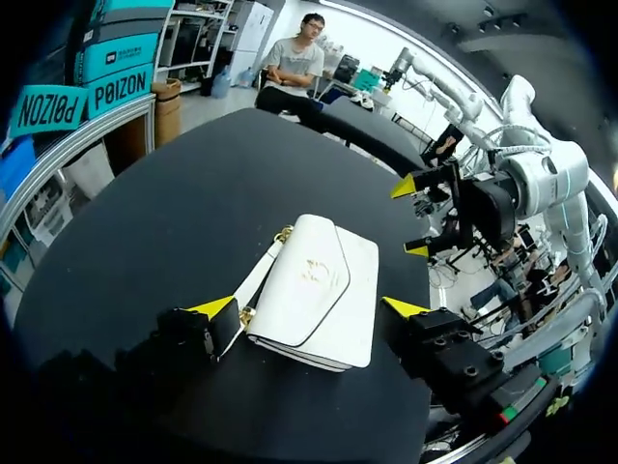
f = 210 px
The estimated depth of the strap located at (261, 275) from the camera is 10.7 inches.
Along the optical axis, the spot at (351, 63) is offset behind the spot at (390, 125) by 69.4 inches.
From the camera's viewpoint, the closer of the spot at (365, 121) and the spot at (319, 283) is the spot at (319, 283).
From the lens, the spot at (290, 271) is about 9.6 inches away.
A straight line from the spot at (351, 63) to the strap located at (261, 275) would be 197.8 inches long.
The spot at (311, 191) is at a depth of 17.7 inches.
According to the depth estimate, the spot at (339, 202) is 18.2 inches from the camera.
